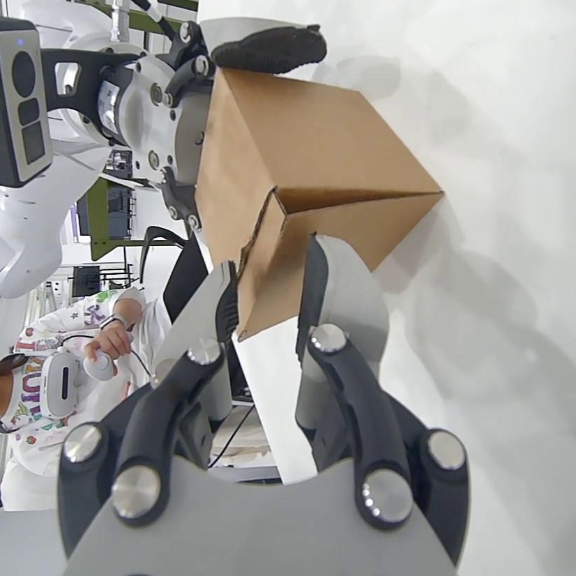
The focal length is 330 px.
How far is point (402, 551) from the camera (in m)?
0.050
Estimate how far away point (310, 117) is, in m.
0.146
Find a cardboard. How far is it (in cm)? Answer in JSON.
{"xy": [296, 160], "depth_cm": 12.5}
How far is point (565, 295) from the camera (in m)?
0.103
